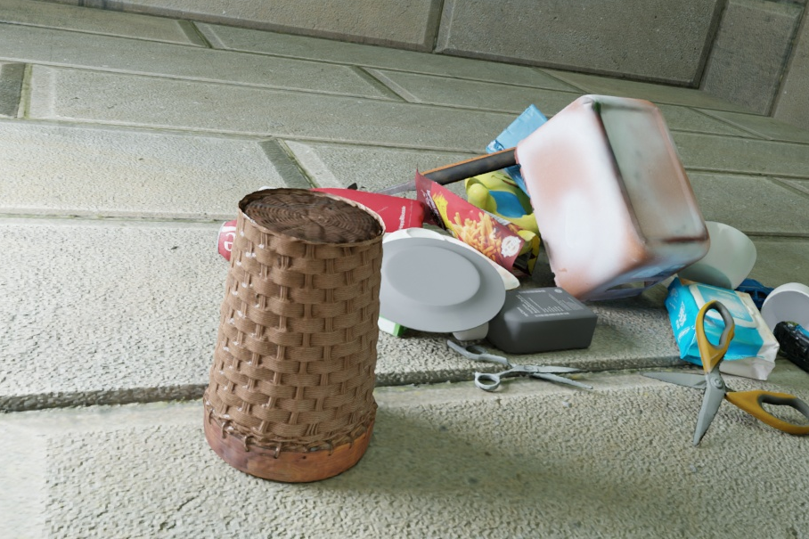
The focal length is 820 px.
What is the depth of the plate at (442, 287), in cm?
96.3
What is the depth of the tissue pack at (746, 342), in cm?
108.6
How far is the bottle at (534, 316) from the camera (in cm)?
98.9
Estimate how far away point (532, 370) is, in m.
0.91
